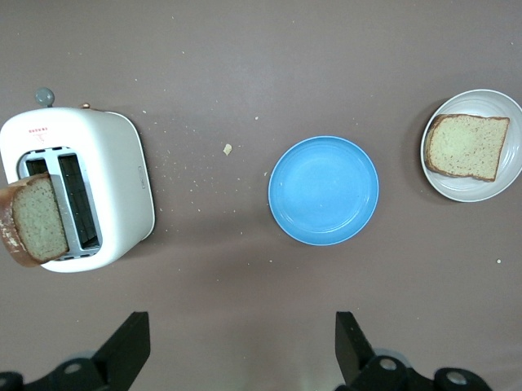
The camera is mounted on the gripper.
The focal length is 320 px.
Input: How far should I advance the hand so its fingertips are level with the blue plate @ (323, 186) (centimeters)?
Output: 42.0
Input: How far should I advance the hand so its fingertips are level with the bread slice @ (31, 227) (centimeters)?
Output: 20.5
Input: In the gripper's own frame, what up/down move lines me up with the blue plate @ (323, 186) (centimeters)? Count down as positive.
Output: -4.8
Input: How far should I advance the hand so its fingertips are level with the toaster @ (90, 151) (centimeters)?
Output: 24.9
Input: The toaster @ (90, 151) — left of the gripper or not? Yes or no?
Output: yes
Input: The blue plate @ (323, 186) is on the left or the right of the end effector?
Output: right
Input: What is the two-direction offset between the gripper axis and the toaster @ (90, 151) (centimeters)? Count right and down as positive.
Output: (-21.3, -10.2)
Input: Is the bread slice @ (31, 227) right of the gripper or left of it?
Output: left
